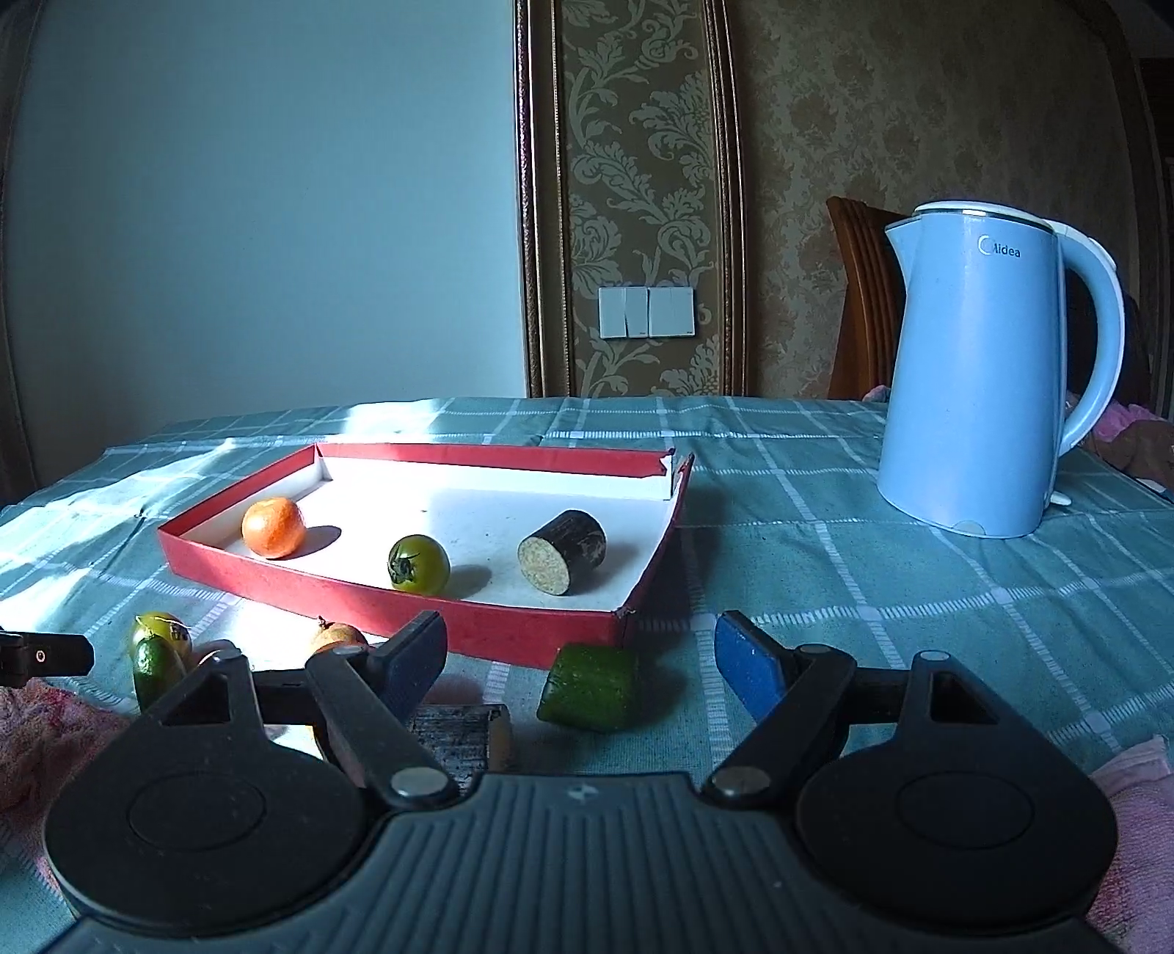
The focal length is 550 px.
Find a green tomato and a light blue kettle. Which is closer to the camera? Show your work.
Green tomato: pixel (417, 561), depth ≈ 25.5 cm
Light blue kettle: pixel (976, 432), depth ≈ 29.9 cm
Compare the depths: 25.5 < 29.9
Closer: green tomato
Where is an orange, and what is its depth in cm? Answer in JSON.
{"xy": [271, 528], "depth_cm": 30.1}
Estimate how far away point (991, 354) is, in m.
0.282
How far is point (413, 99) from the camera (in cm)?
75.6
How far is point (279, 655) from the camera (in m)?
0.231
